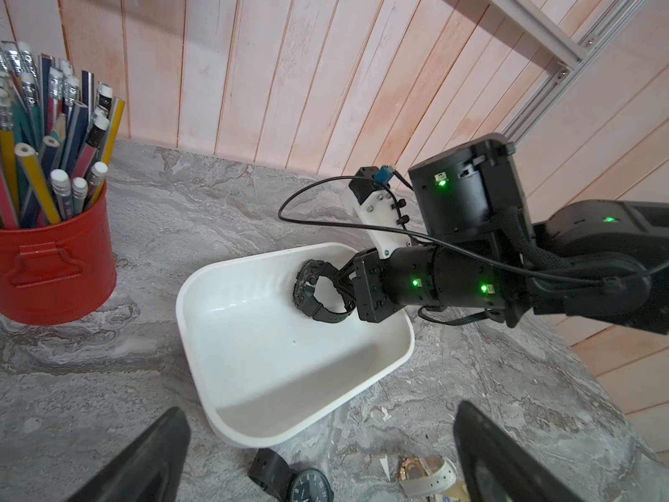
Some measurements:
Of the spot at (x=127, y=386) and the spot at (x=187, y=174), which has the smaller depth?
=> the spot at (x=127, y=386)
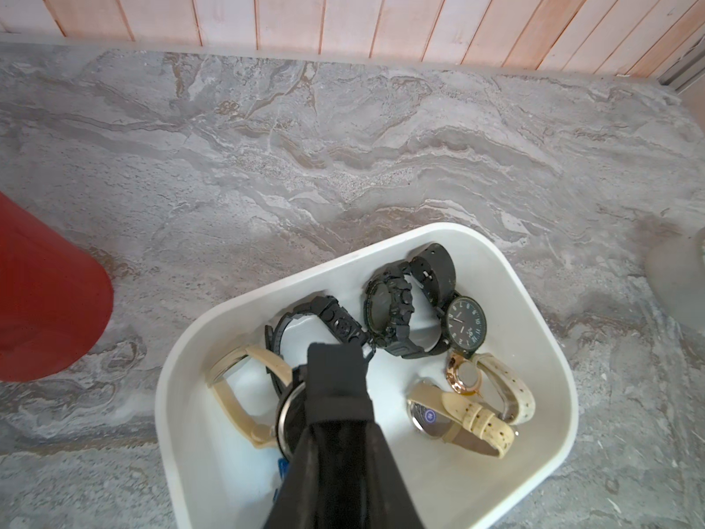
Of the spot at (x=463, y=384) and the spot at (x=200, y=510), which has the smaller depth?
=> the spot at (x=200, y=510)
